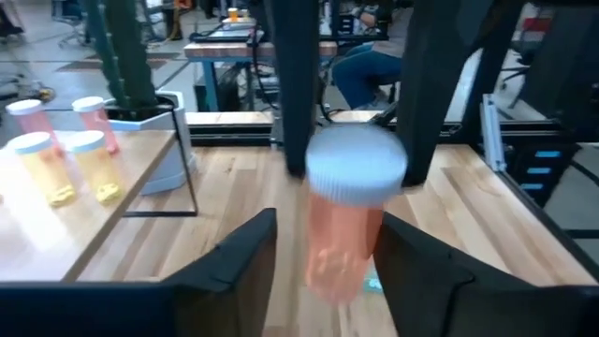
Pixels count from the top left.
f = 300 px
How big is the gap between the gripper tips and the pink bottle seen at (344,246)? approx 2 cm
